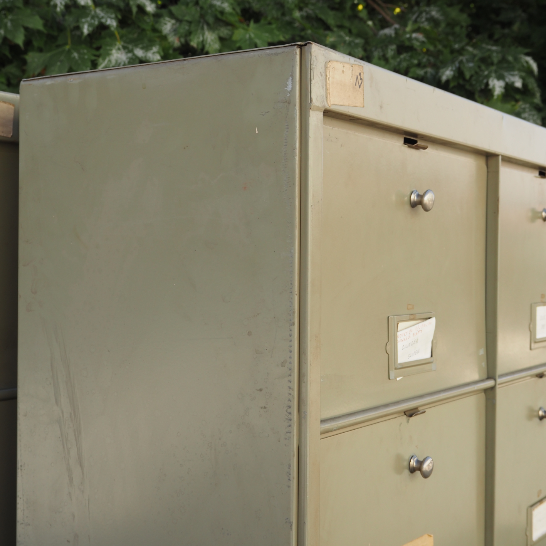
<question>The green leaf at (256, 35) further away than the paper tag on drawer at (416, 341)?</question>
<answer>Yes.</answer>
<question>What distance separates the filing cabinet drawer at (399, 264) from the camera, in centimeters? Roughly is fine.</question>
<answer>~90cm.</answer>
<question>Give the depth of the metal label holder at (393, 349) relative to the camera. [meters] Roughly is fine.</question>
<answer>~0.89m.</answer>
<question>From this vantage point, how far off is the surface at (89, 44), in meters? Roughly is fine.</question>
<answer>~1.38m.</answer>
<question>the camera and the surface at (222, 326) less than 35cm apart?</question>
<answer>No.</answer>
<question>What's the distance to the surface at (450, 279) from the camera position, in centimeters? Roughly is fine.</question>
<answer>~96cm.</answer>
